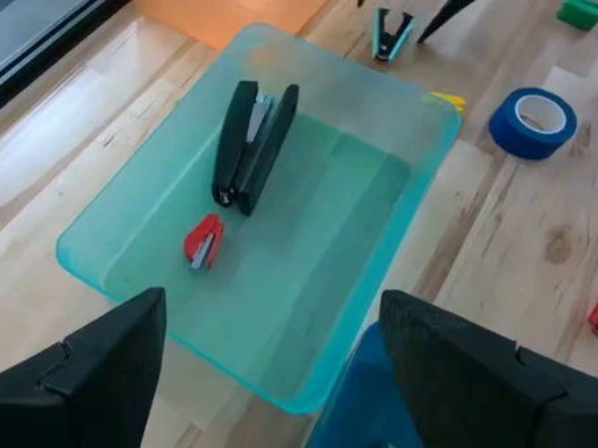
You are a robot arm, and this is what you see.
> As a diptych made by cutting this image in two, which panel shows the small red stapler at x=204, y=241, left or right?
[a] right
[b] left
[b] left
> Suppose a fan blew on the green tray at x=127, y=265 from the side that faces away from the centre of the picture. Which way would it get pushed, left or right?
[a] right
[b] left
[a] right
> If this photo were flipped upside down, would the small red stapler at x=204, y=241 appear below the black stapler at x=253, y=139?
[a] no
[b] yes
[a] no
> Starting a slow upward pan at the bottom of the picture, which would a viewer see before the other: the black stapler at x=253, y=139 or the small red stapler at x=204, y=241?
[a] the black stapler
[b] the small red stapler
[b] the small red stapler
